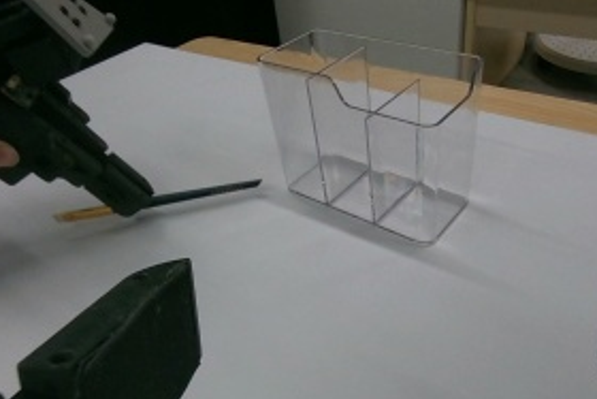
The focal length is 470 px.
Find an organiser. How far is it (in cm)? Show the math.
Pixel: (357, 165)
Edge pixels: (274, 120), (472, 153)
Size in the image = √((472 - 274)² + (153 - 120)²) = 201 px
Physical size ≈ 13.1 cm
Depth = focal length · physical size / size in the image = 470 · 13.1 / 201 = 30.6 cm
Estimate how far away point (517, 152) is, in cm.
36.7
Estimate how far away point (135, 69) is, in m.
0.57
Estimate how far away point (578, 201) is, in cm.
31.8
